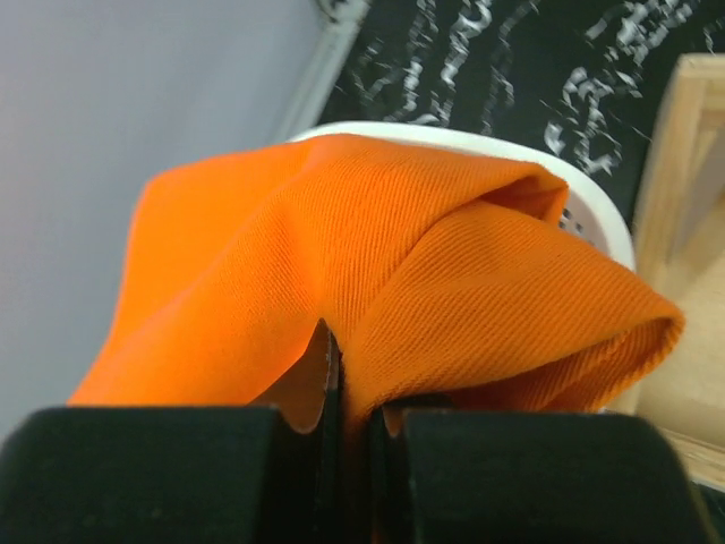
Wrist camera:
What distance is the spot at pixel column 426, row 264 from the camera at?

about 4 inches

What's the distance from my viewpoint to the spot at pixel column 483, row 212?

about 4 inches

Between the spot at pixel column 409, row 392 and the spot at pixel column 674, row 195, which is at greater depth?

the spot at pixel column 674, row 195

